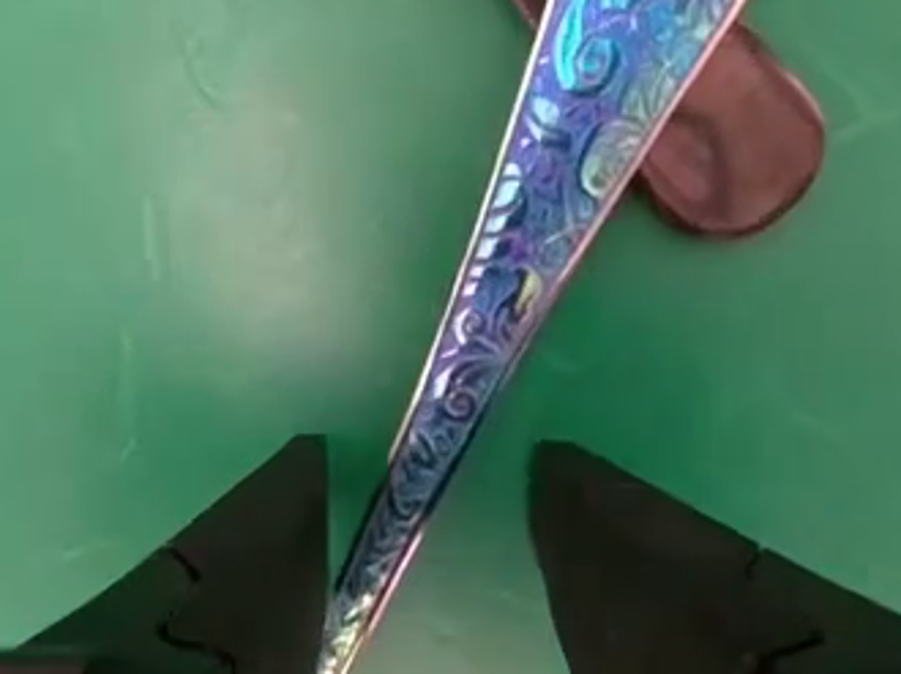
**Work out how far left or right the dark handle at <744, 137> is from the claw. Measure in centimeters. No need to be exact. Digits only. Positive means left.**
-3

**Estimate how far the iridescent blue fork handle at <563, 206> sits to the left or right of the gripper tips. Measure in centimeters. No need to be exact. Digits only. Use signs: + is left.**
-1

